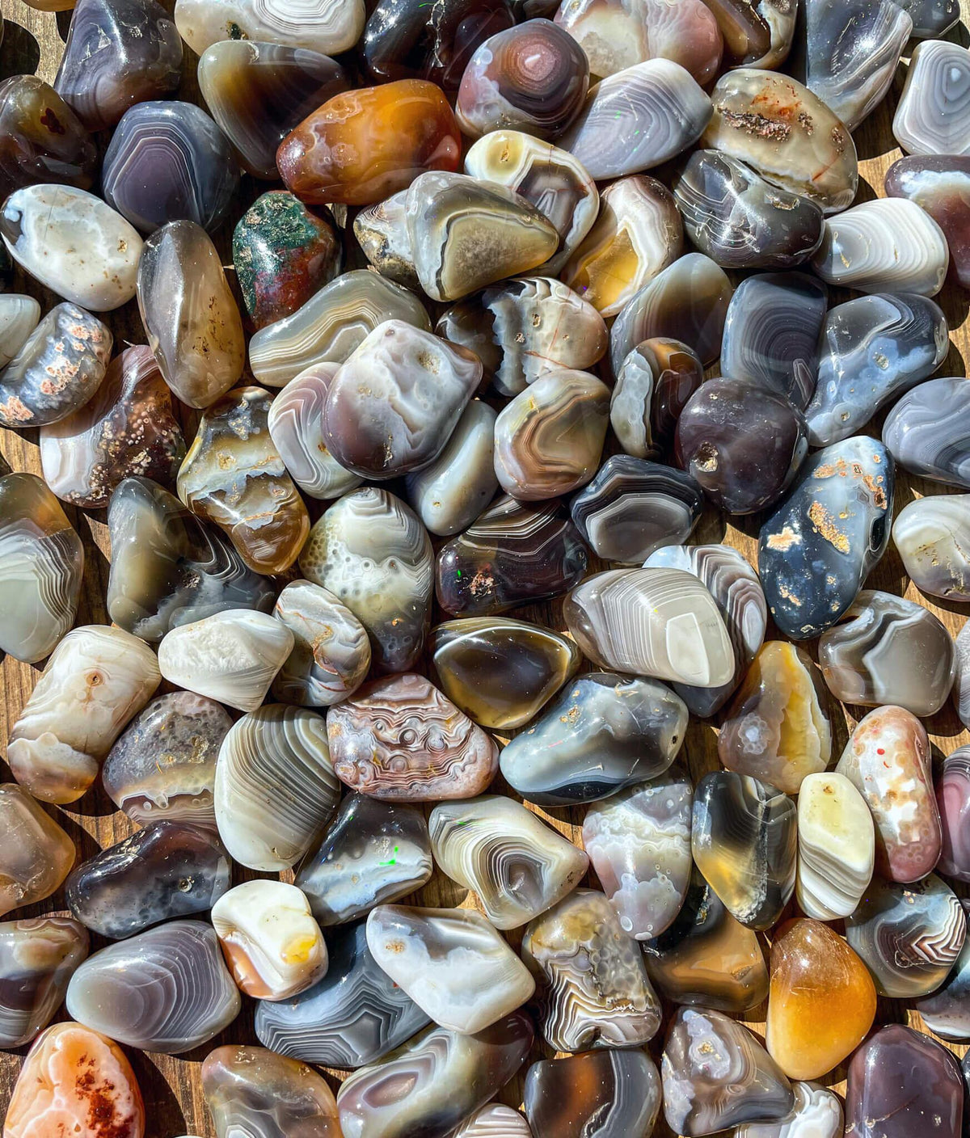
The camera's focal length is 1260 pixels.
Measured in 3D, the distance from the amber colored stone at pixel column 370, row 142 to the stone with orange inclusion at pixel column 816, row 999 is 14 centimeters.
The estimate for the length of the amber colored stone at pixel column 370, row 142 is 3 centimeters.
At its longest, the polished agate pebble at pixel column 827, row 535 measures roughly 3 centimeters.
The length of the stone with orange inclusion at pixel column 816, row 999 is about 2 centimeters.
